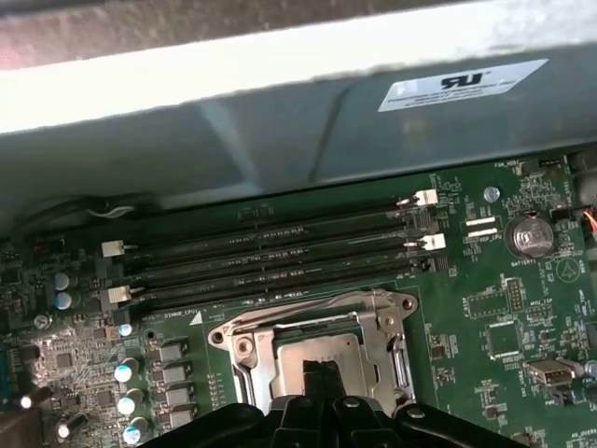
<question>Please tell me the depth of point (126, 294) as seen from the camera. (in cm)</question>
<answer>roughly 16.1 cm</answer>
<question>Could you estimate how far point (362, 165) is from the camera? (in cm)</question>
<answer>roughly 15.5 cm</answer>
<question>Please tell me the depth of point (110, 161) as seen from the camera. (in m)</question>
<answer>roughly 0.106 m</answer>
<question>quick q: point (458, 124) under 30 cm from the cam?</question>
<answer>yes</answer>
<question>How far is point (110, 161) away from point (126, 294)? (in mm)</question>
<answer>roughly 76 mm</answer>
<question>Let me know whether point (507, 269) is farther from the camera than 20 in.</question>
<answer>no</answer>
